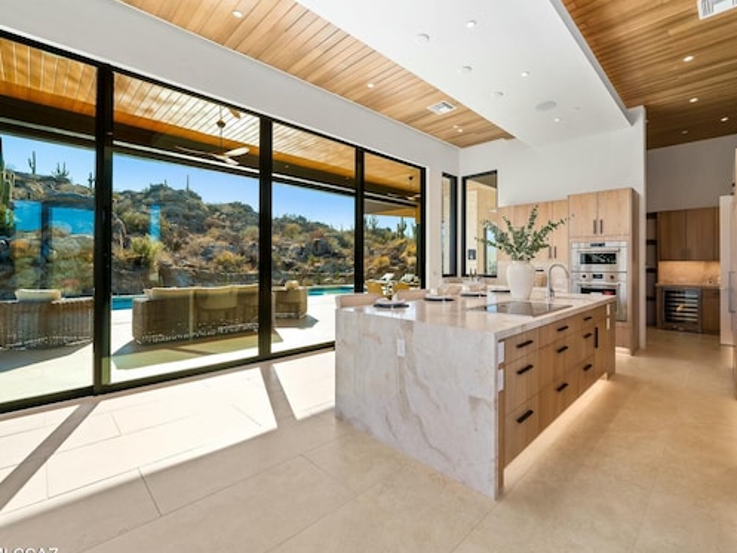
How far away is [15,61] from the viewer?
3.16 m

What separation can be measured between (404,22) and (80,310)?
3700 millimetres

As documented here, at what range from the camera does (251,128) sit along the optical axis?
4.41 meters

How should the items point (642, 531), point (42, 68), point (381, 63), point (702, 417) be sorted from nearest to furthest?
point (642, 531)
point (702, 417)
point (42, 68)
point (381, 63)

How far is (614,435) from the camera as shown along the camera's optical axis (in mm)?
2427

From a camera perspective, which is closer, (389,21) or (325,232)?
(389,21)

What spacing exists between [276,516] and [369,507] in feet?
1.47

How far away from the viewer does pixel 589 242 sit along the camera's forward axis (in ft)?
16.0

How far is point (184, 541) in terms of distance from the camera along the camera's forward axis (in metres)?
1.70

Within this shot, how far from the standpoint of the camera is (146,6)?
343cm

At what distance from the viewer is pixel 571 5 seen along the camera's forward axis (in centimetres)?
293

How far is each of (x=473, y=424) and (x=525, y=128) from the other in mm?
4615

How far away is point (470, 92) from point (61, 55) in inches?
150

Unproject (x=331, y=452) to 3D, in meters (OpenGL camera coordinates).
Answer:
(-0.22, -1.12, -2.37)

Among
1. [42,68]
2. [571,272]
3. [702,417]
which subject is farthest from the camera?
[571,272]

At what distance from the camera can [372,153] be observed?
5.67 meters

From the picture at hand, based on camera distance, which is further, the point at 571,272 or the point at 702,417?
the point at 571,272

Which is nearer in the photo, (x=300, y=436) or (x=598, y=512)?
(x=598, y=512)

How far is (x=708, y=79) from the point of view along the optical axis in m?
3.91

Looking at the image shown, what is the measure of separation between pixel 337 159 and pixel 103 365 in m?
3.61

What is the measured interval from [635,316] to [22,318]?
6.70 m

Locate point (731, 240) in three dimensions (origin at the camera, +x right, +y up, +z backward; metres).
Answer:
(5.33, 0.52, -4.75)

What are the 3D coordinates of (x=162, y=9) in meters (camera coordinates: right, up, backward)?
(-1.85, 2.45, -3.45)
